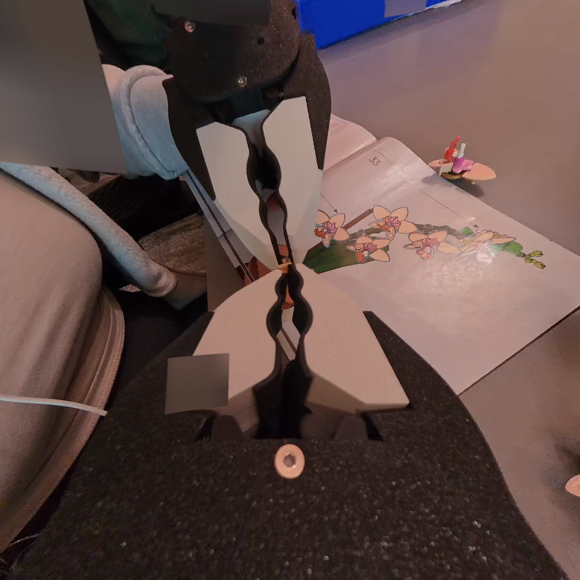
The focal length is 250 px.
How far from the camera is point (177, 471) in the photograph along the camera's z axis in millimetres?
48

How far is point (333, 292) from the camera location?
4.14 inches

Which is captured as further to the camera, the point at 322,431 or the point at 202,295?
the point at 202,295

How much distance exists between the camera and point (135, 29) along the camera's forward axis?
2.049 feet

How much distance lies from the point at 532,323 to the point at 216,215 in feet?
0.804

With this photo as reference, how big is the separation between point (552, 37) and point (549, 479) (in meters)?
0.396

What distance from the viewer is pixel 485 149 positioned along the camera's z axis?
20.0 cm

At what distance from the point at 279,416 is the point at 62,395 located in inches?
5.96

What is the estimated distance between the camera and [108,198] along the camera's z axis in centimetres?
33.7

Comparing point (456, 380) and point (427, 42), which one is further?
point (427, 42)

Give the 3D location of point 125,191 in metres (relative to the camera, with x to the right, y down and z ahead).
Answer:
(-0.224, -0.134, 0.338)

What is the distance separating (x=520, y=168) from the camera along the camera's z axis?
183 mm

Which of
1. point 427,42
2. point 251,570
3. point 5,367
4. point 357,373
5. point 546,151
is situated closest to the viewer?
point 251,570

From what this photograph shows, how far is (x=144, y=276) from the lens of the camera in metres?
0.248

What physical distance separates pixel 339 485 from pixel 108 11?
3.254 ft

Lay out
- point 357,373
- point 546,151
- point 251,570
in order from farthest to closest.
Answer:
point 546,151 > point 357,373 > point 251,570

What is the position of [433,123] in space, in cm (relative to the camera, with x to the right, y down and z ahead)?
(13.3, -15.5, 23.0)

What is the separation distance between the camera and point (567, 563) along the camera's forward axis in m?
0.093

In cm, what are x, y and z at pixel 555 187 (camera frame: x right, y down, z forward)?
(18.2, -7.0, 16.9)

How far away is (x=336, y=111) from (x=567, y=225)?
23.7 cm

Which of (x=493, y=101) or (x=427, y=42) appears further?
(x=427, y=42)

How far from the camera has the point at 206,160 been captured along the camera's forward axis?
0.140m

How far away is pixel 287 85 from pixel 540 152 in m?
0.198
